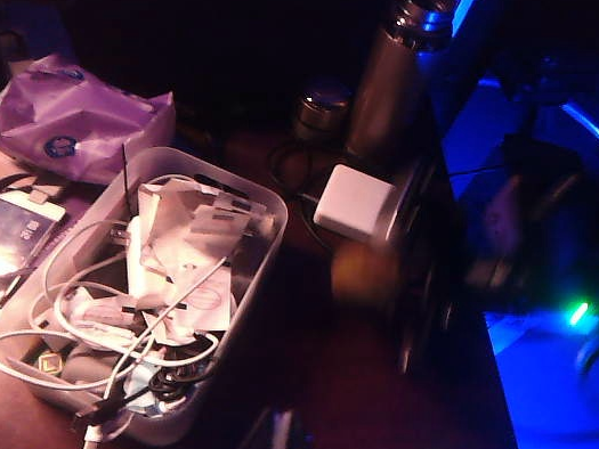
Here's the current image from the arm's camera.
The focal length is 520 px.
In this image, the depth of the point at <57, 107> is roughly 19 inches.
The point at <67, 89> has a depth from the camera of 20 inches.
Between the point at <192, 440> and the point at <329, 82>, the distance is 16 inches.
